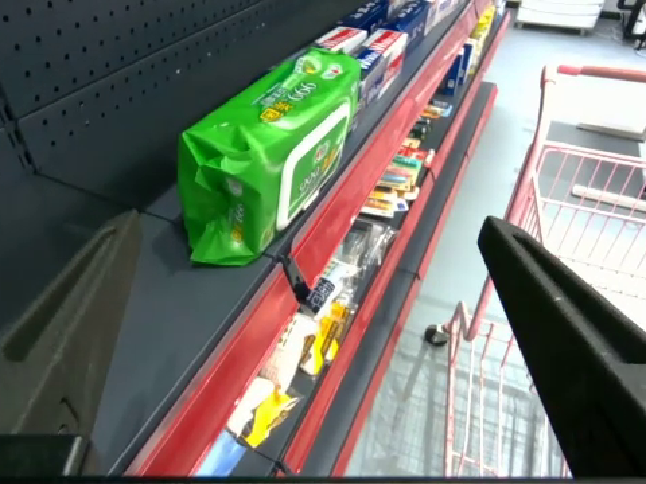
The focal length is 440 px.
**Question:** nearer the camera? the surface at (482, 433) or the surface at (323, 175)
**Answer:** The surface at (323, 175) is in front.

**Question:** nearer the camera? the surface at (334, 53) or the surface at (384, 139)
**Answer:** The surface at (334, 53) is in front.

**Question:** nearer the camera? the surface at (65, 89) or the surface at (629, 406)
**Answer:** The surface at (629, 406) is in front.

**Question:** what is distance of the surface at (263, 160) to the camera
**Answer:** Approximately 28.8 cm.

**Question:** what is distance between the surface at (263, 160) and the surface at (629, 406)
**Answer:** Just about 24.1 cm.

